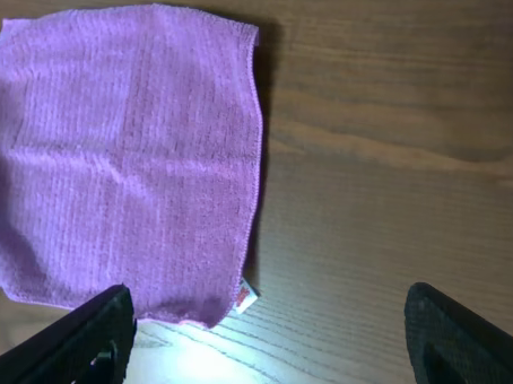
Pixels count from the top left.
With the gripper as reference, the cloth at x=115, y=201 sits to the left.
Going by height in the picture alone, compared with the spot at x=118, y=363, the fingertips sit higher.
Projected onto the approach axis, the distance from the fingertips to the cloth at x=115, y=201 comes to 221 mm.
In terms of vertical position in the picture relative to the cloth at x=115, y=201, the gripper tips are further down.
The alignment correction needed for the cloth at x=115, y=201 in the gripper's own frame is 137 mm to the left and 86 mm down.
